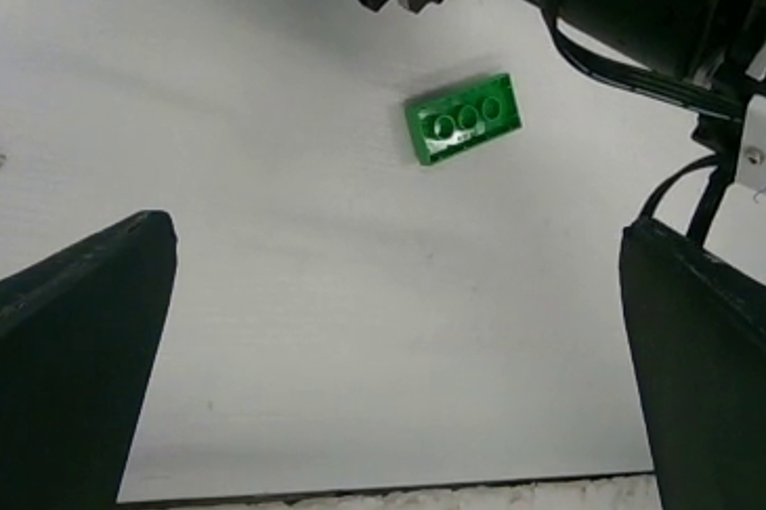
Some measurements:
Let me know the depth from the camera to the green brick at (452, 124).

0.420 m

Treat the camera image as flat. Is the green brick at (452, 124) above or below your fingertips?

above

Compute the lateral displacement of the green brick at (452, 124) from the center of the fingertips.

right by 0.020 m

